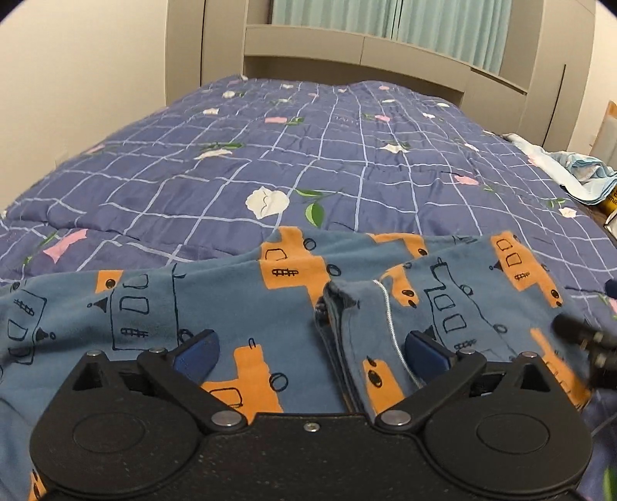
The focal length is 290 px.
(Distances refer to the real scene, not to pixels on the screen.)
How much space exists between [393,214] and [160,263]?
215 mm

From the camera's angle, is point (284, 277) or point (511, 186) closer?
point (284, 277)

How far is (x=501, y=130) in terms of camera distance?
147.3 cm

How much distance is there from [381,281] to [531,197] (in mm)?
416

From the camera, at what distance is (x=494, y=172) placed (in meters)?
0.43

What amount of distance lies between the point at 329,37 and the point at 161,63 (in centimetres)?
106.3

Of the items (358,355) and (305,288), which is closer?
(358,355)

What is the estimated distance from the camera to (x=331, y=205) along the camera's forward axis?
0.27m

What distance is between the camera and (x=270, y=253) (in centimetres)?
20.0

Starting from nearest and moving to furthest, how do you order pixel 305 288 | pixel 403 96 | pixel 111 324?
pixel 111 324 < pixel 305 288 < pixel 403 96

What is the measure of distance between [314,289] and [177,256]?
0.11m

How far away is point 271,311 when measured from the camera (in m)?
0.17

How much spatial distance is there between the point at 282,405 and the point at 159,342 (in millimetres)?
74

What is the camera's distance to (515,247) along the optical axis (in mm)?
210

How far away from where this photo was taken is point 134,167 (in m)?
0.30

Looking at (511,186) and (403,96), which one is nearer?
(511,186)

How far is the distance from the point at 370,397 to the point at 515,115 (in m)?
2.12

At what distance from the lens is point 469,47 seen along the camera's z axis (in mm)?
1447

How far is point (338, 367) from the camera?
0.469 feet

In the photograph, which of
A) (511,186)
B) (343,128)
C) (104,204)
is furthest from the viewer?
(343,128)

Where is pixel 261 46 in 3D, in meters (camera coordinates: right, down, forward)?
(-0.300, -1.295, 1.315)

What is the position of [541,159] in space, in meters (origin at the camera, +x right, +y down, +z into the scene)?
(0.850, -0.398, 0.767)

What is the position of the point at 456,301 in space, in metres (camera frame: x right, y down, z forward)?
(0.095, 0.023, 0.174)
